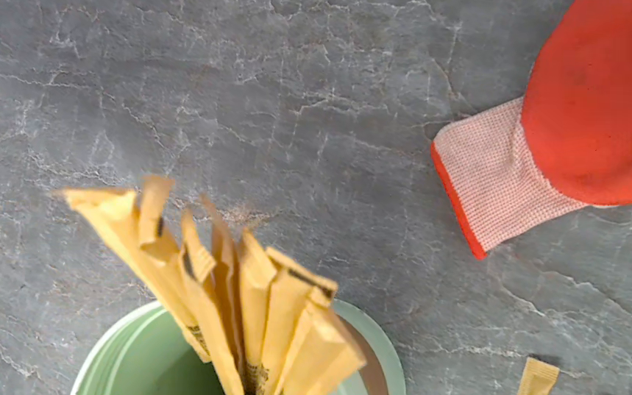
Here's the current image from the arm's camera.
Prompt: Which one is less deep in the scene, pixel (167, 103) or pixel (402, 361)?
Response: Pixel (402, 361).

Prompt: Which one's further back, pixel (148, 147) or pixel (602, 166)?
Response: Pixel (148, 147).

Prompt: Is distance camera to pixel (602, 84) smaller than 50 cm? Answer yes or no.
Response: Yes.

